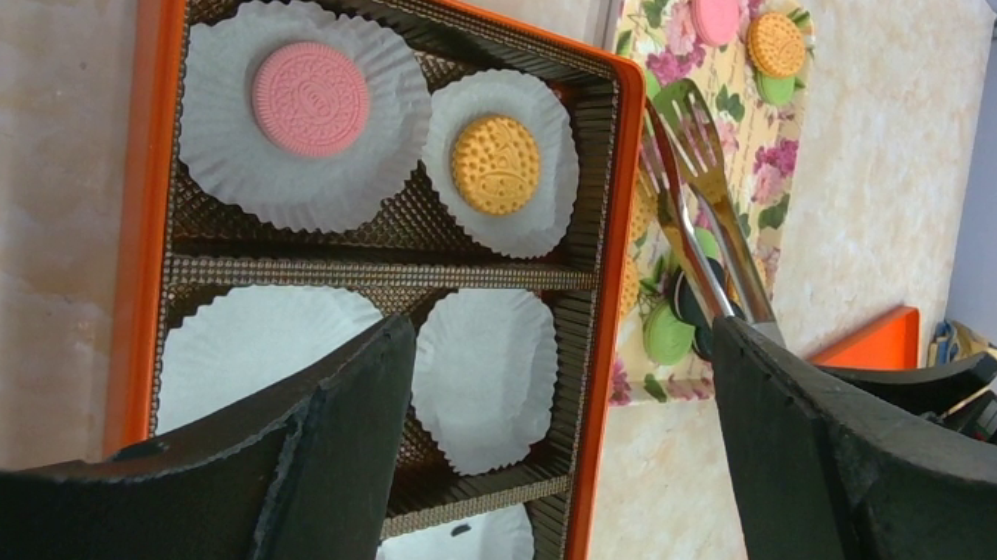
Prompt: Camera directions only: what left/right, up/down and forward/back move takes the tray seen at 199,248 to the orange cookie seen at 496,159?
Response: 9.0 centimetres right / 4.2 centimetres up / 9.5 centimetres forward

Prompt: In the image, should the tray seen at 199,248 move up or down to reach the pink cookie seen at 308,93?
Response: up

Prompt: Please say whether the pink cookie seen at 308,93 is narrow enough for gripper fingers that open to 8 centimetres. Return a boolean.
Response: true

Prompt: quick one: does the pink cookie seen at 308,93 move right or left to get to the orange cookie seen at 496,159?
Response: right

